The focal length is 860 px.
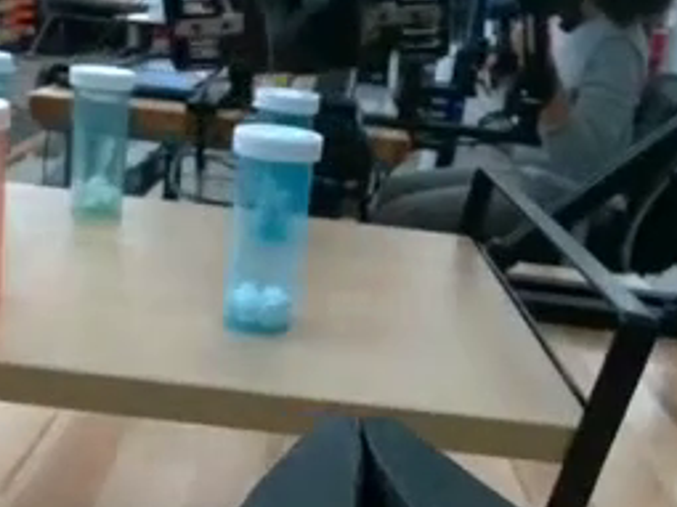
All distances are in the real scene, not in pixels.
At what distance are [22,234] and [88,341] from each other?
3.90 inches

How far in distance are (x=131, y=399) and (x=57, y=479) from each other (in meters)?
0.22

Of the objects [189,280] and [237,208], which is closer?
[237,208]

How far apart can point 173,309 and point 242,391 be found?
56mm

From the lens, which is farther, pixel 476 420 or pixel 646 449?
pixel 646 449

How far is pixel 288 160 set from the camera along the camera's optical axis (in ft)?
0.84

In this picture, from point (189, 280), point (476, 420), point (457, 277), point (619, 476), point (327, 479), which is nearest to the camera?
point (327, 479)

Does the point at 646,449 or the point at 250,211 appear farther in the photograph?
the point at 646,449

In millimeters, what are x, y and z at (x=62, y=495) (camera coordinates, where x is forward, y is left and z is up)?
(405, 135, -118)

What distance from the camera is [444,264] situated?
1.190 feet

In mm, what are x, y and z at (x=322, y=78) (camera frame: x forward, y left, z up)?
(602, 12, 120)

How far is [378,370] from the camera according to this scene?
25.2 centimetres

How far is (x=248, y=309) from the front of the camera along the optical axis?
270 millimetres

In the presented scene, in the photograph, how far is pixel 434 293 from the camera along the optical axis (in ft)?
1.06

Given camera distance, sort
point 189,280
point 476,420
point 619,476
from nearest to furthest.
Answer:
point 476,420 < point 189,280 < point 619,476

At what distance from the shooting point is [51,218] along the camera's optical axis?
0.35 meters

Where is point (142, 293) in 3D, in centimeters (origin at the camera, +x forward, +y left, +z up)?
(28.7, 6.7, -1.4)

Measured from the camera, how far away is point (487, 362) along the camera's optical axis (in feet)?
0.88

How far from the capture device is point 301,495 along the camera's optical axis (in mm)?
79

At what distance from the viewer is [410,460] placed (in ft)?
0.29

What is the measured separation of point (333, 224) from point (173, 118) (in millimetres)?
1370

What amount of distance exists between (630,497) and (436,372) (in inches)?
11.11

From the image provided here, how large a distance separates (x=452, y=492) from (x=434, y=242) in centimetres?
31.7
